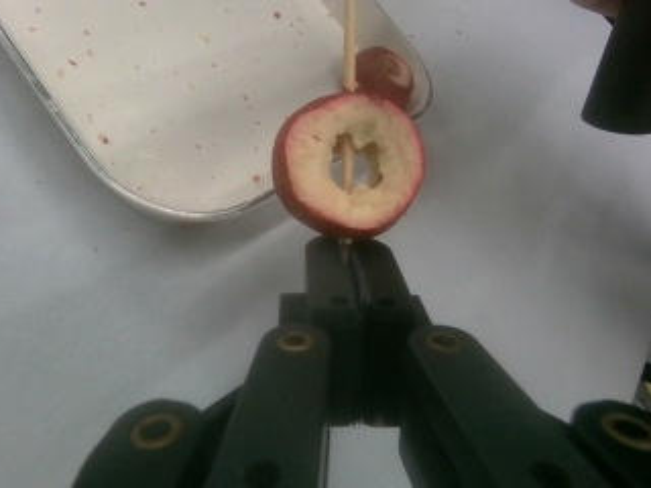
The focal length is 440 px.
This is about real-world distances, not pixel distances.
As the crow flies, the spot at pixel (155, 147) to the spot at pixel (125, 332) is 2.3 in.
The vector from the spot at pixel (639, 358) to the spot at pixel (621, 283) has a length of 1.6 in.
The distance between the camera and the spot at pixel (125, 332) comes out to 4.4 in.
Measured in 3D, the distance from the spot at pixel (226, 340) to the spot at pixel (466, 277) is 4.2 in.
